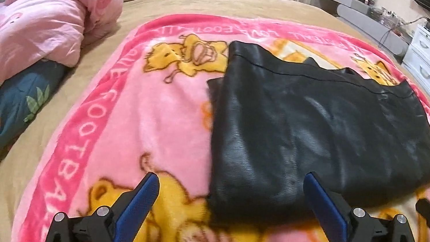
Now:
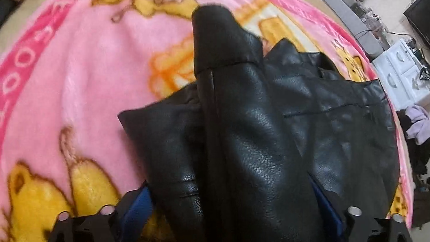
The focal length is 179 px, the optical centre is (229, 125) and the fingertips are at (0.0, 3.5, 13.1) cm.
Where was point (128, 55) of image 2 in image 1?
[184, 105]
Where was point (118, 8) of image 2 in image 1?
[167, 73]
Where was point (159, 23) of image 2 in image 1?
[202, 80]
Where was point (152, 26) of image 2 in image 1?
[197, 83]
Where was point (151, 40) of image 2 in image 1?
[199, 94]
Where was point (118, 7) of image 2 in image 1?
[167, 72]
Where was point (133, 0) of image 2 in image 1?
[177, 64]
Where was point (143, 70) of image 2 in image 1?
[197, 114]
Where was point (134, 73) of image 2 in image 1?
[191, 117]
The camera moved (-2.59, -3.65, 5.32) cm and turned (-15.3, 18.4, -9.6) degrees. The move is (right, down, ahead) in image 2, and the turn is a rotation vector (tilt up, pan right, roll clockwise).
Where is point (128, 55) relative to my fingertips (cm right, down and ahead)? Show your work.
In image 1: (184, 105)
Lens distortion: too large to triangulate
Depth ≈ 15.2 cm
Right of the camera ≈ -10.5 cm
Down from the camera ≈ -7.3 cm
From the fingertips = (right, down, depth) - fingertips = (-10.5, -7.3, 15.2) - (0.0, 3.5, 13.1) = (-10.5, -10.8, 2.1) cm
Between the fingers? no
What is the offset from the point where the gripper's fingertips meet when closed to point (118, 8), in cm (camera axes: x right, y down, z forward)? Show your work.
In image 1: (167, 73)
Lens distortion: too large to triangulate
Depth ≈ 17.1 cm
Right of the camera ≈ -15.5 cm
Down from the camera ≈ -16.2 cm
From the fingertips = (right, down, depth) - fingertips = (-15.5, -16.2, 17.1) - (0.0, 3.5, 13.1) = (-15.5, -19.7, 4.0) cm
Between the fingers? no
